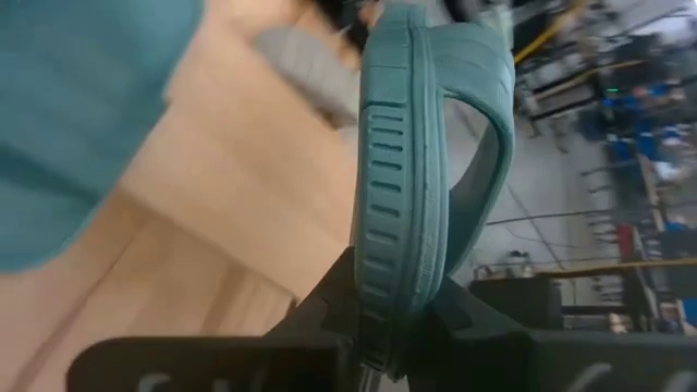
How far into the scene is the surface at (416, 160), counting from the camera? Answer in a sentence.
From the viewpoint of this photo, the surface at (416, 160) is 7.4 centimetres away.
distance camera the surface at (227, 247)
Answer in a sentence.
By my estimate, the surface at (227, 247) is 29.7 centimetres from the camera.
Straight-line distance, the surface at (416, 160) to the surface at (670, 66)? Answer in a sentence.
distance from the surface at (416, 160) to the surface at (670, 66) is roughly 549.9 centimetres
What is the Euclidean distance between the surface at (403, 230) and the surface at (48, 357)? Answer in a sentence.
distance from the surface at (403, 230) to the surface at (48, 357) is roughly 38.8 centimetres
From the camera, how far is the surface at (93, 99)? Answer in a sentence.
The surface at (93, 99) sits 19.2 centimetres from the camera.
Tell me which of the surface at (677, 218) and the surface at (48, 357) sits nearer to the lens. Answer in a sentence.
Of the surface at (677, 218) and the surface at (48, 357), the shallower in depth is the surface at (48, 357).
